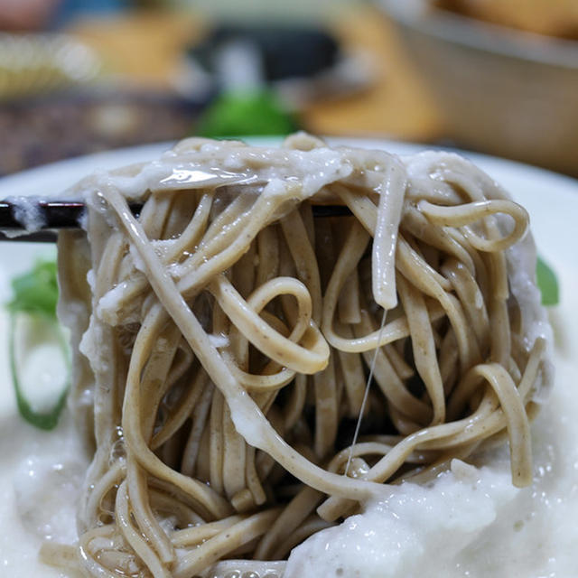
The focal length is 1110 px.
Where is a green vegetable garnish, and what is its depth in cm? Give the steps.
Pixel: (38, 319)
Edge pixels: (34, 265), (40, 427)
Span in pixels = √((40 - 34)² + (427 - 265)²) = 162 px
Physical span ≈ 2.4 cm
Depth = focal length · physical span / span in pixels = 1110 · 2.4 / 162 = 16.4 cm
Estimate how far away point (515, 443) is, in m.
0.14
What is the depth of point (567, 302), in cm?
16.5
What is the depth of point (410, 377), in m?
0.14
